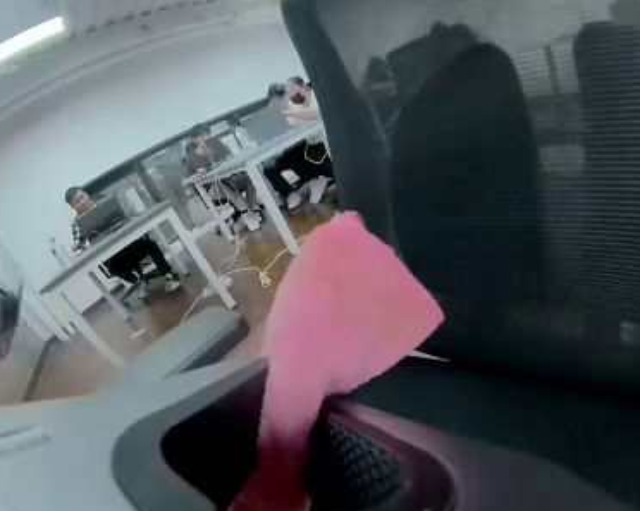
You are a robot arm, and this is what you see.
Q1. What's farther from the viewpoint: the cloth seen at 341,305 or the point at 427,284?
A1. point at 427,284

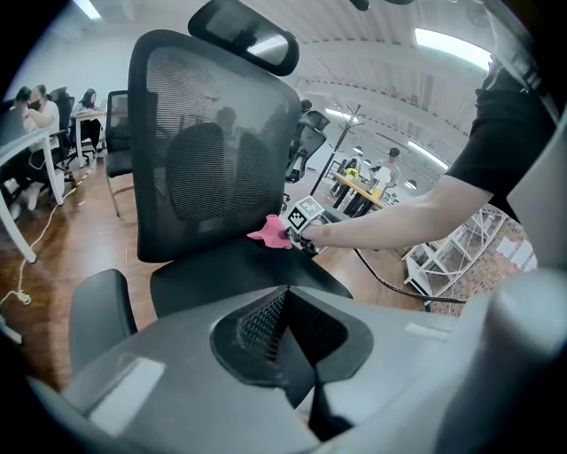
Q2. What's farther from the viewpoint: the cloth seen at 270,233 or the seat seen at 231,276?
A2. cloth

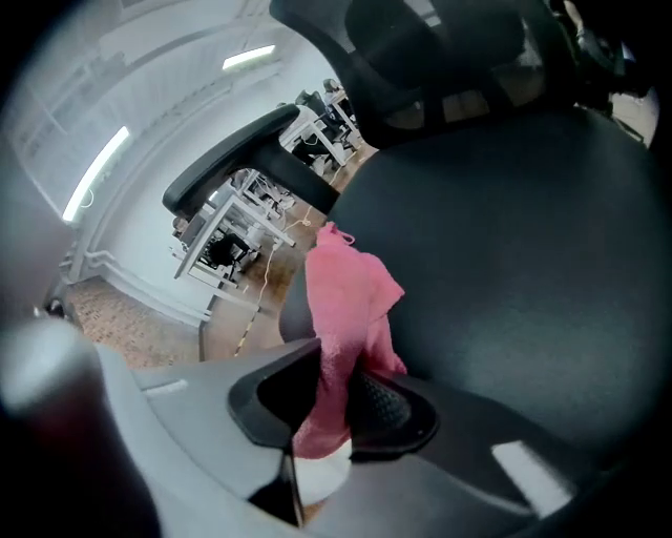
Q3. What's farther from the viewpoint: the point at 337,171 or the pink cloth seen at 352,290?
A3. point at 337,171

